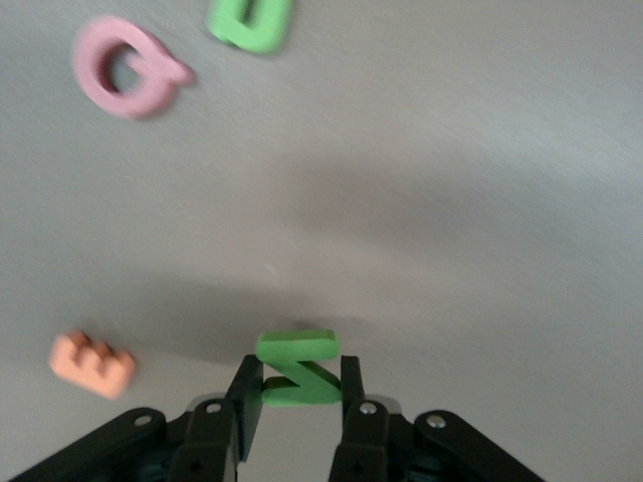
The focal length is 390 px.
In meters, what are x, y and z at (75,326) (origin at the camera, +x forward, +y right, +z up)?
(0.178, -0.115, -0.038)

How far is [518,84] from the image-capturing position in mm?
147

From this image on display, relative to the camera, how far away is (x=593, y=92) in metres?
0.148

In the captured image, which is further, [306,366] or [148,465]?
[306,366]

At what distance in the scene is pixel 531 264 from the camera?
168mm

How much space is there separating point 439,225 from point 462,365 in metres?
0.070

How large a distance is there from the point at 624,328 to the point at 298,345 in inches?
5.90

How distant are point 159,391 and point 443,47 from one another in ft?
0.641

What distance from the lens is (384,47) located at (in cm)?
14.4

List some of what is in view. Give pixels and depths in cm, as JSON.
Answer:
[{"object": "small green Z-shaped letter", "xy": [298, 369], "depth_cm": 15.1}]

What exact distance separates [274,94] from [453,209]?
85 millimetres

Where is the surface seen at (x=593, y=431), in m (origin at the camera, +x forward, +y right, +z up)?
(0.193, 0.134, -0.093)

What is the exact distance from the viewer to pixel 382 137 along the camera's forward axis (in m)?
0.153

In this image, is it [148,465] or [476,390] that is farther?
[476,390]

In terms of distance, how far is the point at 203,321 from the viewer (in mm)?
176

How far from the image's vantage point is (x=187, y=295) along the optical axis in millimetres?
173

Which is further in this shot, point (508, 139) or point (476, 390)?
point (476, 390)

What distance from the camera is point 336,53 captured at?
144 millimetres
